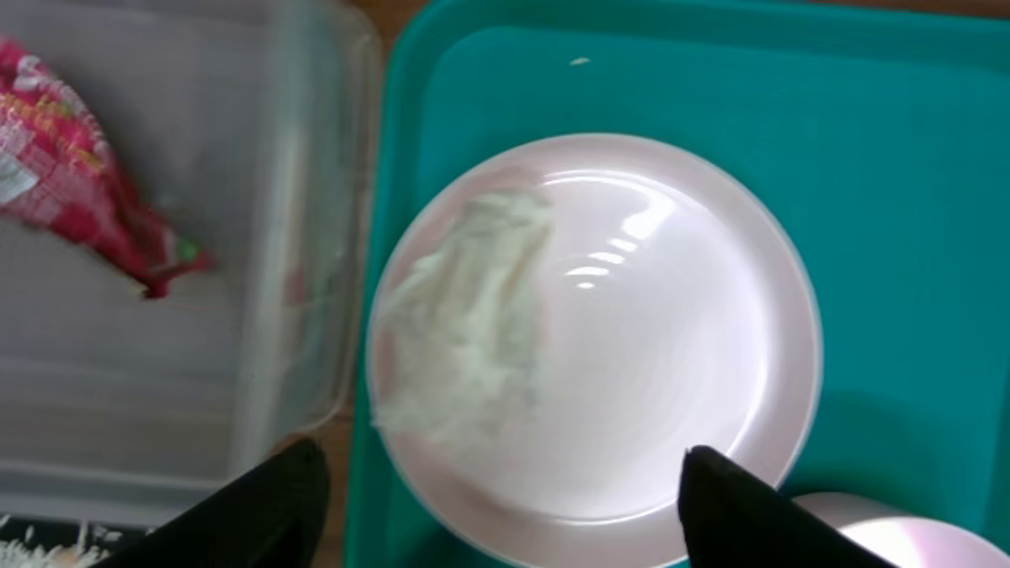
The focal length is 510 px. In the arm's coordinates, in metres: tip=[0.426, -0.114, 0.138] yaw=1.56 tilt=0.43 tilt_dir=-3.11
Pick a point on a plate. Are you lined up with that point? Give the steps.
Plate: pixel (682, 324)
Going straight down, the gripper lands at: (510, 351)
Gap right in the picture ≈ 0.077 m
Gap up in the picture ≈ 0.013 m
Picture right, in the arm's axes = (cos(yaw), sin(yaw)) = (cos(1.56), sin(1.56)) = (0.011, 1.000)
Picture up, in the arm's axes = (-sin(yaw), cos(yaw)) = (-1.000, 0.011)
Move = gap right × picture right + gap up × picture up = 0.077 × (0.011, 1.000) + 0.013 × (-1.000, 0.011) = (-0.012, 0.077) m
New position = tip + move = (0.426, -0.114) + (-0.012, 0.077) = (0.414, -0.037) m
Distance to move = √((-0.012)² + 0.077²) = 0.078 m
Lined up (within 0.02 m)? 0.078 ≥ 0.02, so no
